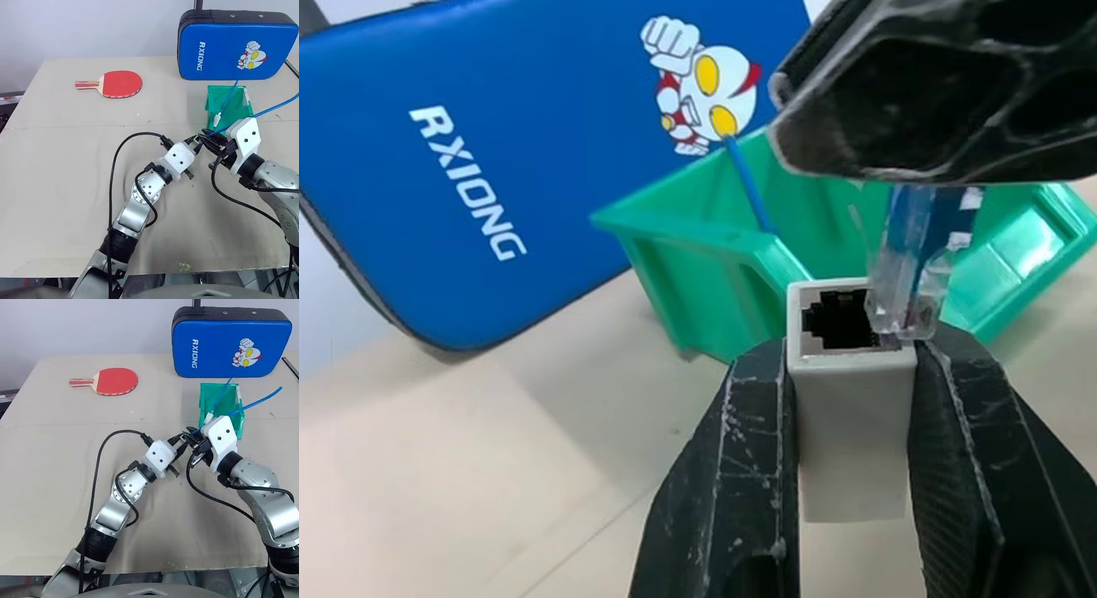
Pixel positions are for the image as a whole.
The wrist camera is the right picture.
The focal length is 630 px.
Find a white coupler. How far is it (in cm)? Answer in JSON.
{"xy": [845, 427], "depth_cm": 8.6}
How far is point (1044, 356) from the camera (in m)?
0.215
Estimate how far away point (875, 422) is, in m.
0.085
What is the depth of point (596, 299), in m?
0.389
